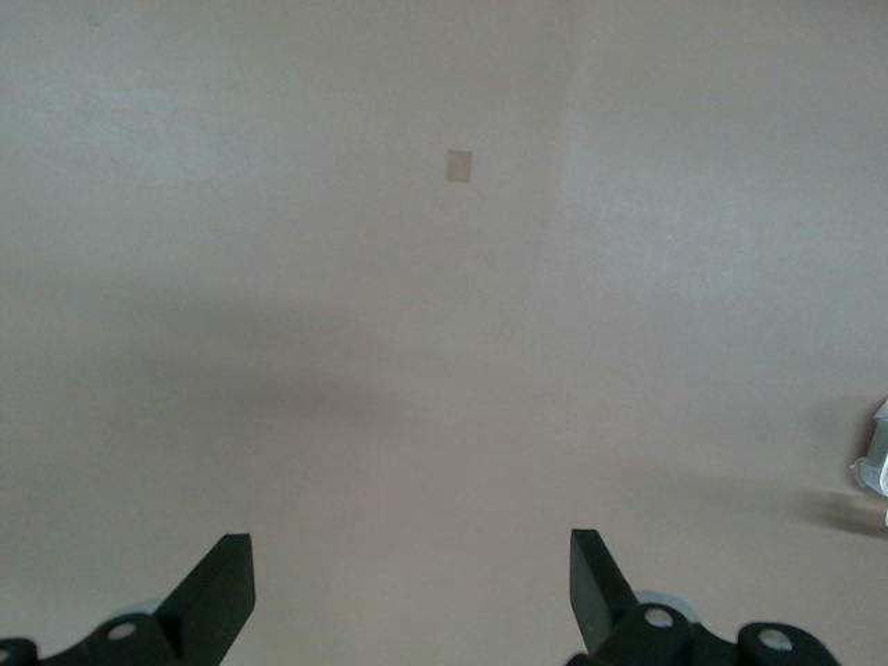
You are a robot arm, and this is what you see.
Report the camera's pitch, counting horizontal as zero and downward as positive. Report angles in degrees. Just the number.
82
